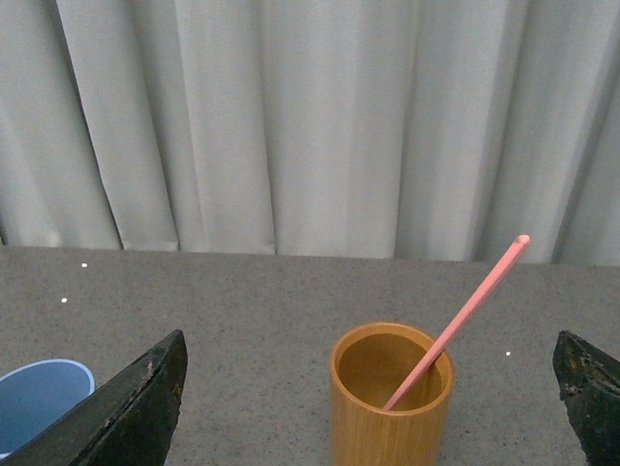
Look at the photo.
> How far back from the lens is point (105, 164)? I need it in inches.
22.7 inches
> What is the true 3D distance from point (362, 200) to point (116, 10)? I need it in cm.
35.9 centimeters
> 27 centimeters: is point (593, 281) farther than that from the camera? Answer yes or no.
yes
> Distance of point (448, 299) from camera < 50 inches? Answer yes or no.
yes
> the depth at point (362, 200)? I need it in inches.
23.4 inches
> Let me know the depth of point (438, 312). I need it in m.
0.532 meters
